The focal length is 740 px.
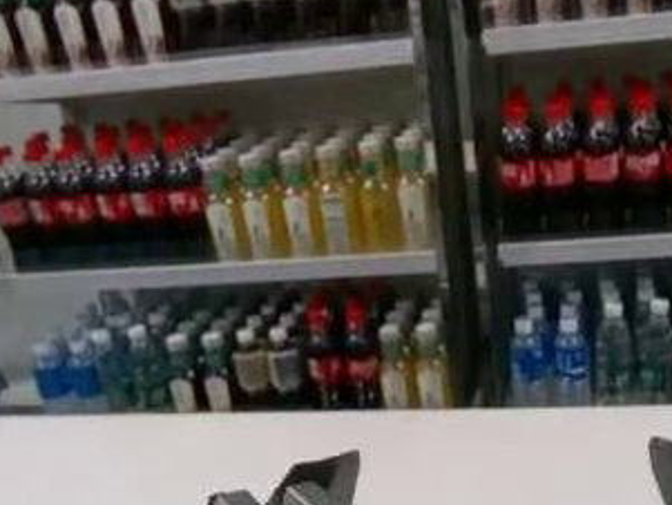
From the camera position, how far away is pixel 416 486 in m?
0.507

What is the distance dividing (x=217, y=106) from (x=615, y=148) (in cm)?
87.9

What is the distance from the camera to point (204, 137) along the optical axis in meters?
1.518

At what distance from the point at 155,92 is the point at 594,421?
1.390 m

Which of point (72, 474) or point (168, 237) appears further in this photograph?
point (168, 237)

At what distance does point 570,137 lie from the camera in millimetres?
1218

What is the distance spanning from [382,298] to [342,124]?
0.394m

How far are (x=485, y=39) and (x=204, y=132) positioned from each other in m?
0.602

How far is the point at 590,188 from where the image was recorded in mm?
1221

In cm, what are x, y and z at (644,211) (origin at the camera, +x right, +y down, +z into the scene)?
(52.5, -7.4, 120.2)

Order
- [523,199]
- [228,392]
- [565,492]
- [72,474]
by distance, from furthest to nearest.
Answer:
[228,392] > [523,199] > [72,474] > [565,492]

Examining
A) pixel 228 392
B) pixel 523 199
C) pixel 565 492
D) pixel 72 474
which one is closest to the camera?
pixel 565 492

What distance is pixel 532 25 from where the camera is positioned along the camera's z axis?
119.0 centimetres

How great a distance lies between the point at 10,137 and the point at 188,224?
78.5 cm

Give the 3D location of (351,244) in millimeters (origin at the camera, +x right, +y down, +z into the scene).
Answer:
(33, -13, 1366)

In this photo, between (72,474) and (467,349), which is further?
(467,349)

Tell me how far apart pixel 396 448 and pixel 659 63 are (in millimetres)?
1148

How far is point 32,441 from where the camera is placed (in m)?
0.678

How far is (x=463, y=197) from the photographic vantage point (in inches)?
47.44

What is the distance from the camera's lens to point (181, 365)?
60.03 inches

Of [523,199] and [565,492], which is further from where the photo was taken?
[523,199]

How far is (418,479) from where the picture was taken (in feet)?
1.689

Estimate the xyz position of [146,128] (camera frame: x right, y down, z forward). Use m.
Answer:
(-0.365, -0.243, 1.603)
